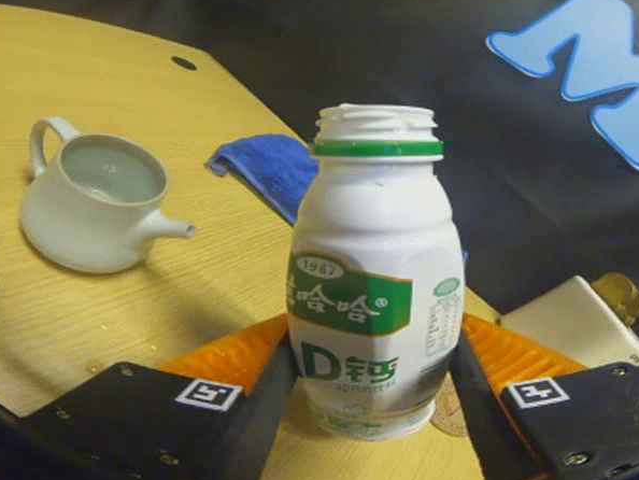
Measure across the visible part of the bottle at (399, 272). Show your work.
True size ≈ 5.4 cm
Opposite edges: (288, 272), (463, 272)
Size in pixels = 463 − 288 = 175 px
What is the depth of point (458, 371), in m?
0.104
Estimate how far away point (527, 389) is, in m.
0.066
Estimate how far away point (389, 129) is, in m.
0.086
